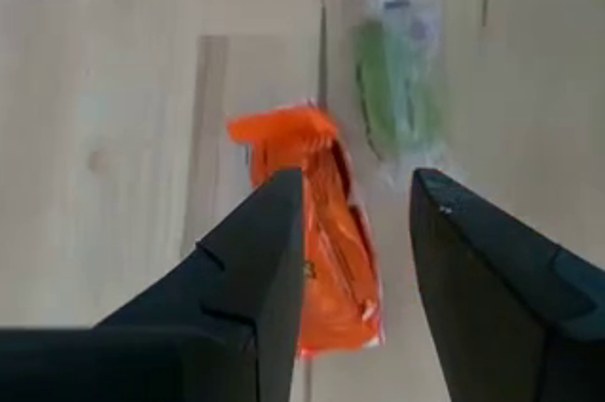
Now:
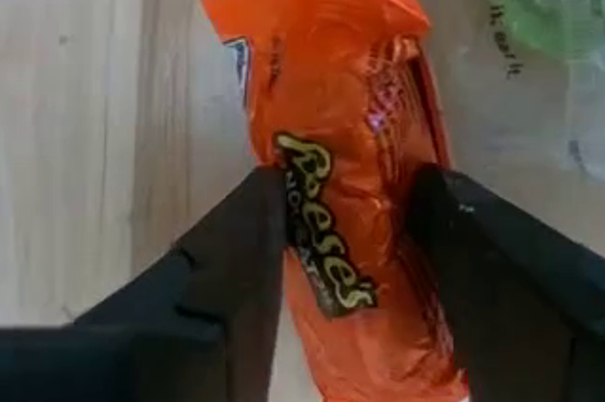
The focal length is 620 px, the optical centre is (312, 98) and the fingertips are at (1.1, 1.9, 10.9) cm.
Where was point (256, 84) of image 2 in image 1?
[256, 164]
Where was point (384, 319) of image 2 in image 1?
[324, 285]
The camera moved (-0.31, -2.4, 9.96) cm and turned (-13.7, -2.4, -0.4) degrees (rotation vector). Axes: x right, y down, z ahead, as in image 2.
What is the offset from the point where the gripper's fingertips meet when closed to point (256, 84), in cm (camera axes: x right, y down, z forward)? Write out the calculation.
Same point in image 1: (256, 164)
Lens distortion: small
With the camera's turn undone = (256, 164) rotated by (13.7, 2.4, 0.4) degrees = (282, 15)
Shift in y = 15 - 84 = -69 px
Pixels from centre = 15 - 98 = -83 px
Depth = (focal length × move down - pixels from centre × move ahead) / shift = (620 × (-2.4) - (-83) × 9.96) / (-69) = (-1488 - (-826.68)) / (-69) = -661.32 / (-69) = 9.6 cm
Right of the camera = (x - centre x) × depth / focal length = (256 - 312) × 9.6 / 620 = -0.9 cm
Down from the camera = (y - centre y) × depth / focal length = (84 - 98) × 9.6 / 620 = -0.2 cm
Offset = (right, down, depth) - fingertips = (-0.9, -0.2, 9.6) - (1.1, 1.9, 10.9) = (-2.0, -2.1, -1.3) cm
Is that point where the fingertips would close? no
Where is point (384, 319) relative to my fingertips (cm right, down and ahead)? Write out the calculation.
Same point in image 1: (324, 285)
Lens distortion: small
With the camera's turn undone = (324, 285) rotated by (13.7, 2.4, 0.4) degrees = (348, 132)
Shift in y = 132 - 319 = -187 px
Pixels from centre = 132 - 98 = 34 px
Depth = (focal length × move down - pixels from centre × move ahead) / shift = (620 × (-2.4) - 34 × 9.96) / (-187) = (-1488 - 338.64) / (-187) = -1826.64 / (-187) = 9.8 cm
Right of the camera = (x - centre x) × depth / focal length = (384 - 312) × 9.8 / 620 = 1.1 cm
Down from the camera = (y - centre y) × depth / focal length = (319 - 98) × 9.8 / 620 = 3.5 cm
Offset = (right, down, depth) - fingertips = (1.1, 3.5, 9.8) - (1.1, 1.9, 10.9) = (0.0, 1.6, -1.1) cm
Is that point where the fingertips would close? maybe
